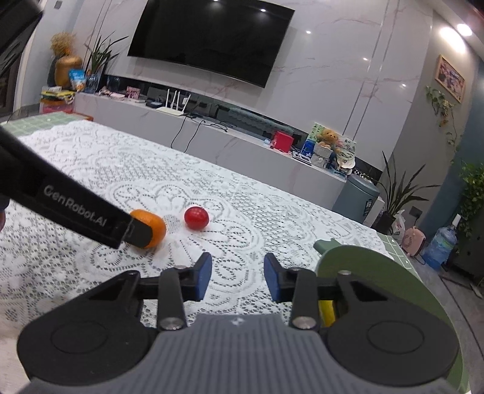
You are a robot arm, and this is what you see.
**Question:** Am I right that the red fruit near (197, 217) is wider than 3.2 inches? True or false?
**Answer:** false

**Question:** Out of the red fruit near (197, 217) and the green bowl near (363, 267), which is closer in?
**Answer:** the green bowl

